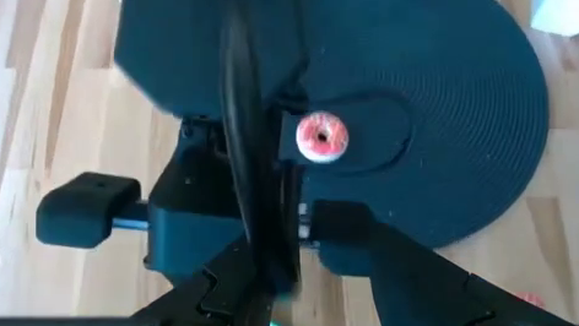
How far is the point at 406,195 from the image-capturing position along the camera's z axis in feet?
1.29

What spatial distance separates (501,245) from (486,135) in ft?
0.39

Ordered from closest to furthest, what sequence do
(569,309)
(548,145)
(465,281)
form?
(465,281)
(569,309)
(548,145)

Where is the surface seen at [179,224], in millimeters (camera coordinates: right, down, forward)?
(-40, 23, 145)

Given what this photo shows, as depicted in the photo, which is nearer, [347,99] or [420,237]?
[420,237]

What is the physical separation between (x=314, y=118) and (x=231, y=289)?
1.109 feet

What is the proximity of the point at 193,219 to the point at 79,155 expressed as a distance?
32.0 cm

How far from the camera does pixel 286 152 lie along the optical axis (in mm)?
409

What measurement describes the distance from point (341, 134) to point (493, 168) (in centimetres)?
16.4

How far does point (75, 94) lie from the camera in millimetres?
441

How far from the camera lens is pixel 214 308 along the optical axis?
0.06m

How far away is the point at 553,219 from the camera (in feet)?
1.28

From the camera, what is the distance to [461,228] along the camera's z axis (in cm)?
37.9

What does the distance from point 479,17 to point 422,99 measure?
153 millimetres

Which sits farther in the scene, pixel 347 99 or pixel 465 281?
pixel 347 99

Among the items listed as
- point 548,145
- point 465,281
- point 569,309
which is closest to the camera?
point 465,281

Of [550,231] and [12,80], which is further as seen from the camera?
[12,80]

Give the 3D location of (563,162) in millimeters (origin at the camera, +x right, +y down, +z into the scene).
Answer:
(289, -1, 413)

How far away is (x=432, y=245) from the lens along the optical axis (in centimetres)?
37.2

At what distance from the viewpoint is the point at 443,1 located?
50.8cm

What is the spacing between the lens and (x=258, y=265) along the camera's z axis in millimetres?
79

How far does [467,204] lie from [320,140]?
0.16 m

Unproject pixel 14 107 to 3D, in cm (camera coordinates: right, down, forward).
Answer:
(-29.9, -6.0, 43.2)
